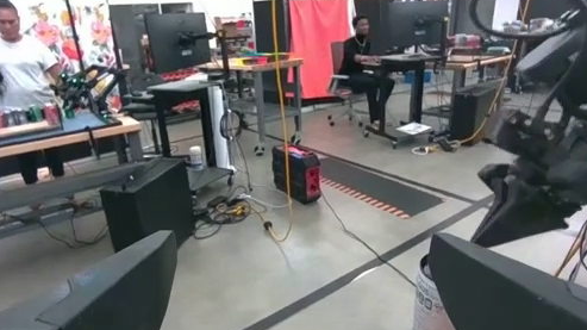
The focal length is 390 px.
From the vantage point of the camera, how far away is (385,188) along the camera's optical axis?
3.358 metres

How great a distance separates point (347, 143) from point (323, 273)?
251.4 centimetres

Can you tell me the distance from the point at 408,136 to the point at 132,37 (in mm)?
3221

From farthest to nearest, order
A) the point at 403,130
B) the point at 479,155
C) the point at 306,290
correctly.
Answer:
1. the point at 403,130
2. the point at 479,155
3. the point at 306,290

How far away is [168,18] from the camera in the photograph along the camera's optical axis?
2.831 meters

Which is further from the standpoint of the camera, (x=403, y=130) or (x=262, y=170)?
(x=403, y=130)

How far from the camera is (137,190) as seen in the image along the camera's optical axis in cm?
211.0

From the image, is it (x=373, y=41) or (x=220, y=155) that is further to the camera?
(x=373, y=41)

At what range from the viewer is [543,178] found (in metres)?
0.375

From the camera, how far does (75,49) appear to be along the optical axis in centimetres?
342.3

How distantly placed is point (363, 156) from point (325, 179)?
27.74 inches

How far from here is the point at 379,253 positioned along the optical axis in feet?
8.017

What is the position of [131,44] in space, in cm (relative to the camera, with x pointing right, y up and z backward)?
(-173.6, 128.5, -405.8)

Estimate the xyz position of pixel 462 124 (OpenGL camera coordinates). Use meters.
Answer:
(1.819, 0.433, -4.304)

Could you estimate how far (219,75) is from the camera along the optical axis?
11.303ft

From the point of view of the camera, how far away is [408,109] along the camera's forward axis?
17.068 feet

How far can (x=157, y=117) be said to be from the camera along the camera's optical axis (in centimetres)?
308.8

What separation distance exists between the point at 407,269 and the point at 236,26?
443.3cm

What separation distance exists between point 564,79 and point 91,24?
3940mm

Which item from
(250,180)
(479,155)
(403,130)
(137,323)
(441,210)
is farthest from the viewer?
(403,130)

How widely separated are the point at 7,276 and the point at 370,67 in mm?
4019

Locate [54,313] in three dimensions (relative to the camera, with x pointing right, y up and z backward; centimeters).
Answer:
(-3.8, -2.4, -5.8)
